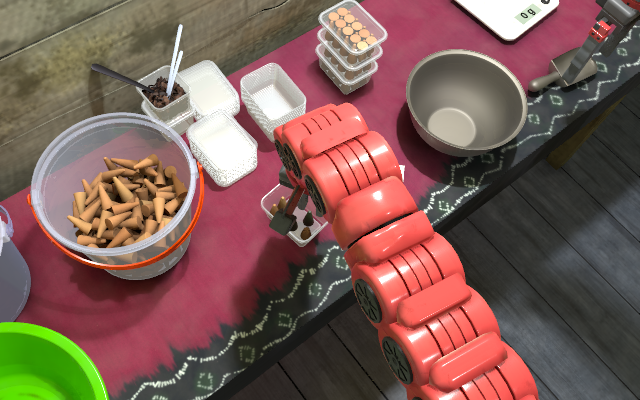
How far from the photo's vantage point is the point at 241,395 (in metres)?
1.554

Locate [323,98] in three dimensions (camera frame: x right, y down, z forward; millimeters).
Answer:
(6, -181, 1063)

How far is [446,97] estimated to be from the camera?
1065 millimetres

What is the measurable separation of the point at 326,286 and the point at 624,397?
3.816ft

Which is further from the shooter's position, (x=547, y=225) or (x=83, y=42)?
(x=547, y=225)

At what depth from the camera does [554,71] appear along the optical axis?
3.618ft

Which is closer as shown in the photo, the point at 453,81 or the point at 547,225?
the point at 453,81

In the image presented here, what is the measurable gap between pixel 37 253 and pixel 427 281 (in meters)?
0.640

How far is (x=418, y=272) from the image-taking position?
52.3 cm

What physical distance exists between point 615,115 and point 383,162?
5.908 ft

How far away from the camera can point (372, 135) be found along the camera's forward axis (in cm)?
56.6

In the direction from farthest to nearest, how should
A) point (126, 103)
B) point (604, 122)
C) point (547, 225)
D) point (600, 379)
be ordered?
point (604, 122), point (547, 225), point (600, 379), point (126, 103)

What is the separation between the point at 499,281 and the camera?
1.749 metres

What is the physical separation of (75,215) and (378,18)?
0.670 m

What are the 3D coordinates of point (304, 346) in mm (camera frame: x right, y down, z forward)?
(-42, 399, 1623)

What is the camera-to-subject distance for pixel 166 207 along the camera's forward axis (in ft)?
2.757

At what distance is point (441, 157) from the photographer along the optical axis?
1.026m

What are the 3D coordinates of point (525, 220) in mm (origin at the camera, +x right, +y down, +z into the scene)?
(636, 63, 1845)

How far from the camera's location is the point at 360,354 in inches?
63.94

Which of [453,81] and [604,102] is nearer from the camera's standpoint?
[453,81]

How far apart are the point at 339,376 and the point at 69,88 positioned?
41.03 inches

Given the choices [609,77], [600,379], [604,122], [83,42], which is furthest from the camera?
[604,122]

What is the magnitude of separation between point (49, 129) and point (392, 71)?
23.44 inches
